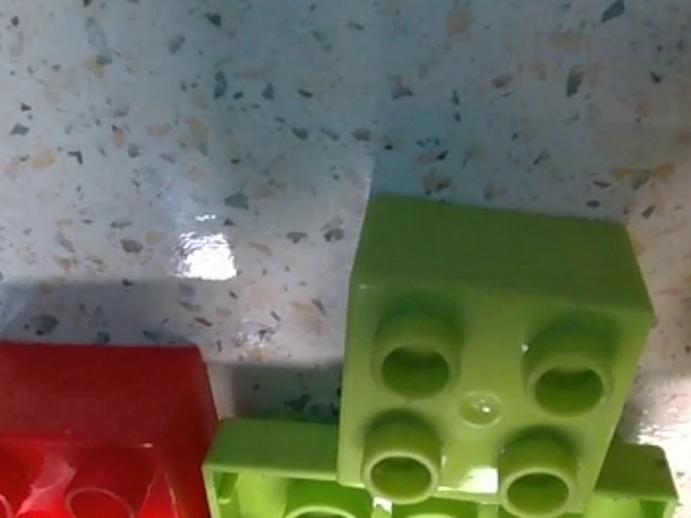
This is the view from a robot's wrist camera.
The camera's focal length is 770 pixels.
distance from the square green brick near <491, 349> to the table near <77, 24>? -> 0.058 m
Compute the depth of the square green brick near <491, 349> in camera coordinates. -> 0.081 m
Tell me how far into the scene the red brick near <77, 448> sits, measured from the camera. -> 0.098 m
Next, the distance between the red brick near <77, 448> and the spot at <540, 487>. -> 0.057 m
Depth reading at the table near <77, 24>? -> 0.089 m
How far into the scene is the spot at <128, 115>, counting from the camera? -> 0.094 m
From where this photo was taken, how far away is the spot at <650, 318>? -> 0.077 m
